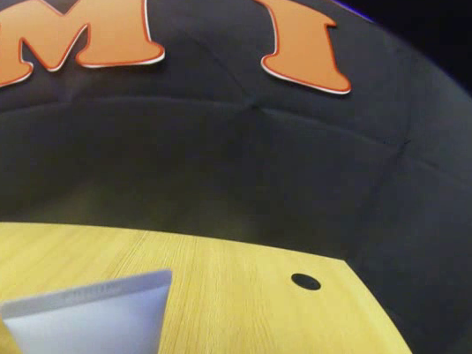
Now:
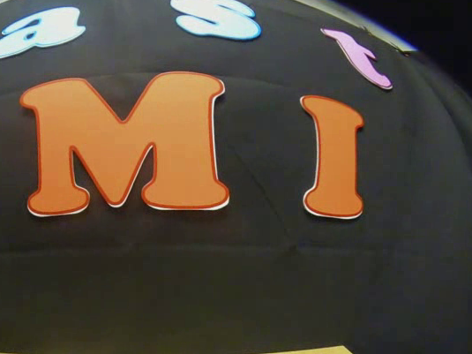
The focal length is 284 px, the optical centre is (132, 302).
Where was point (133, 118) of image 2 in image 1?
[72, 11]
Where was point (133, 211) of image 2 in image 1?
[71, 73]
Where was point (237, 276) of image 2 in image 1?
[184, 132]
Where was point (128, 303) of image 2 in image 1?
[70, 161]
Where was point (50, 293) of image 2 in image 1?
[4, 157]
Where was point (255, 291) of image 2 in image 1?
[208, 152]
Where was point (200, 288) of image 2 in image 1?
[142, 144]
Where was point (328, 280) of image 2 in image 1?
[309, 155]
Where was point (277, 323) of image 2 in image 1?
[243, 199]
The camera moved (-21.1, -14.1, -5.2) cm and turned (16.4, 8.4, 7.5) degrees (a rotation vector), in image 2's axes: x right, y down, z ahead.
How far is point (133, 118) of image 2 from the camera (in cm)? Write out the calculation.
Same point in image 1: (72, 11)
Lens distortion: too large to triangulate
Estimated depth ≈ 37.3 cm
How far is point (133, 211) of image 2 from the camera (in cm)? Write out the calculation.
Same point in image 1: (71, 73)
Lens distortion: too large to triangulate
Estimated depth ≈ 45.7 cm
